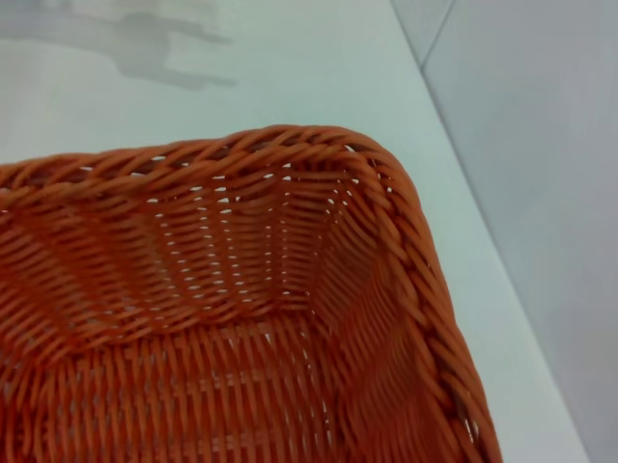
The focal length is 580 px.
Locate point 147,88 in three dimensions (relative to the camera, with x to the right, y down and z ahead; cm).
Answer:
(-12.3, -10.6, 42.9)

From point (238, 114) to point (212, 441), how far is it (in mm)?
250

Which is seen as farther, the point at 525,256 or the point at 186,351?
the point at 525,256

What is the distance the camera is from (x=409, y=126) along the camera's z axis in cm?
49.0

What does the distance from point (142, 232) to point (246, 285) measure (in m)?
0.072

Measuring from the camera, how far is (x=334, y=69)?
514 millimetres

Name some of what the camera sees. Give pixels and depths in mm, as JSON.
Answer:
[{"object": "basket", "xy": [242, 290], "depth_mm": 300}]

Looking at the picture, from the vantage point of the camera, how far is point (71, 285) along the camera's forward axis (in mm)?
259

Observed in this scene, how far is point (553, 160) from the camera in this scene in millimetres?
361

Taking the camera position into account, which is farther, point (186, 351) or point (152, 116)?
point (152, 116)

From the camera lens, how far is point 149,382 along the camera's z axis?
28.5cm

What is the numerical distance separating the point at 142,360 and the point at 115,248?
0.074 m

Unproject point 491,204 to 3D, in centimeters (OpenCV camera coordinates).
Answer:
(12.8, -2.0, 42.7)

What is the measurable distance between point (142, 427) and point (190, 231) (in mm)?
95

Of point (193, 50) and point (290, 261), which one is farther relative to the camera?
point (193, 50)

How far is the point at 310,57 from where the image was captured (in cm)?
51.7

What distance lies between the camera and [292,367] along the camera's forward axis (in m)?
0.302

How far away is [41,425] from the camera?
266mm
